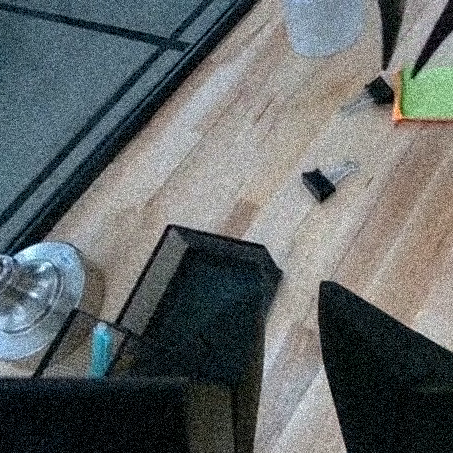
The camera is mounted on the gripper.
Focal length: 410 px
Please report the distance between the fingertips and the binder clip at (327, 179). Approx. 12.3 in.
